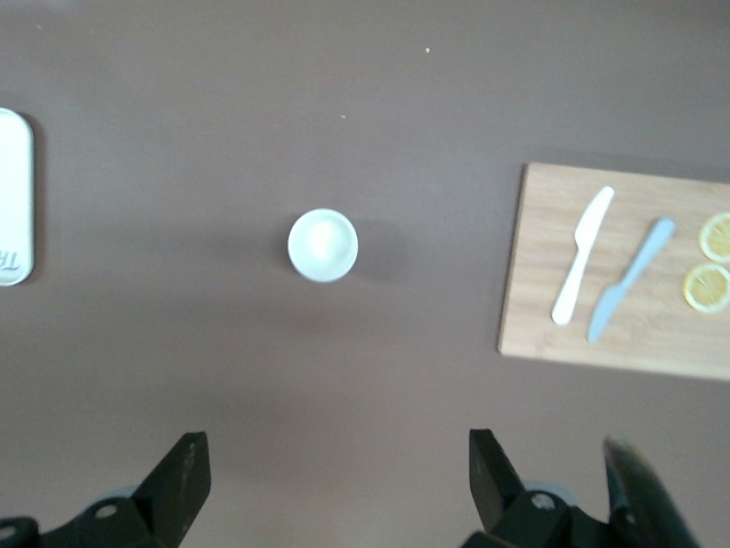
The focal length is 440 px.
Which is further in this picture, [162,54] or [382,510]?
[382,510]

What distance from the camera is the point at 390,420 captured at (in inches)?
22.99

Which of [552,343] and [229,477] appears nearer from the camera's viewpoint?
[552,343]

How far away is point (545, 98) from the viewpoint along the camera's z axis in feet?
1.726

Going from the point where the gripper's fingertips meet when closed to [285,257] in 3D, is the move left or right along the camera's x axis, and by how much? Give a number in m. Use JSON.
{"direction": "left", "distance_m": 0.093}

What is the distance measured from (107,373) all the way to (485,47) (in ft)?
2.088

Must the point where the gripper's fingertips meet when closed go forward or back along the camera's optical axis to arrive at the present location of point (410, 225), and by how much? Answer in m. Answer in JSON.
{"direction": "forward", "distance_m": 0.387}

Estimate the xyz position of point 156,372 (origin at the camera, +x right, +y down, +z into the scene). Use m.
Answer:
(-0.281, 0.129, 0.585)

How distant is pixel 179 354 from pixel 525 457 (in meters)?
0.478

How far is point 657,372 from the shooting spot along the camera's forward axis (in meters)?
0.563

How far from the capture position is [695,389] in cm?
56.5

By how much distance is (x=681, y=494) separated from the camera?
584 mm

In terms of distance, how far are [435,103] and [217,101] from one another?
10.47 inches

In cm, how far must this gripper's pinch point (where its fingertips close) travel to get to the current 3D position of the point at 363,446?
45.9

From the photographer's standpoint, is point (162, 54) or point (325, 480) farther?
point (325, 480)

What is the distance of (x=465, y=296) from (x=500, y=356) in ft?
0.300

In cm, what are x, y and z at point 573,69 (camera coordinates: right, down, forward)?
(24.4, -24.6, 52.1)

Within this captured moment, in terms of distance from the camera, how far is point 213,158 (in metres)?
0.547

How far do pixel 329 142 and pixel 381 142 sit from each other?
6.4 cm

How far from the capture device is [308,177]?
547 mm

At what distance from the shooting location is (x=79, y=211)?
560mm

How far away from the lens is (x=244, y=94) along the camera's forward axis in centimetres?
53.6

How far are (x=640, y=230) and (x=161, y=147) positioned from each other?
0.594m

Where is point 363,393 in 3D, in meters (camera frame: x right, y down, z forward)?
(-0.006, 0.154, 0.580)

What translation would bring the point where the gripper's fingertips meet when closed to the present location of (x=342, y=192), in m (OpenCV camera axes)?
(-0.020, -0.163, 0.385)
